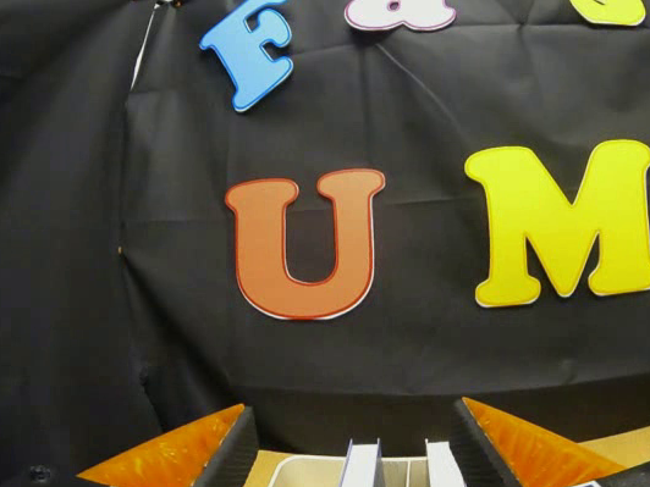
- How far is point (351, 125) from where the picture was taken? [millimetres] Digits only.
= 649
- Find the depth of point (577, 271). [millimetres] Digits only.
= 548
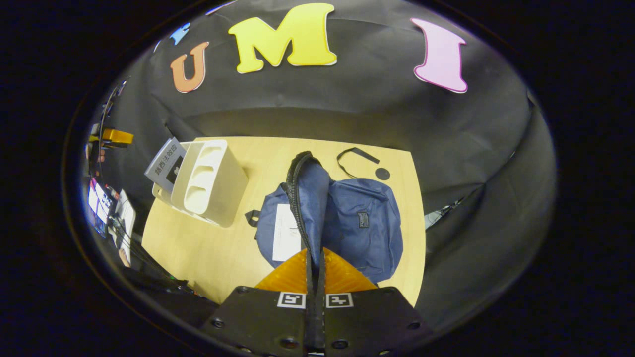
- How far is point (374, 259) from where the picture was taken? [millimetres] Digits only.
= 339
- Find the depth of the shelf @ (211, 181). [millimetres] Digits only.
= 352
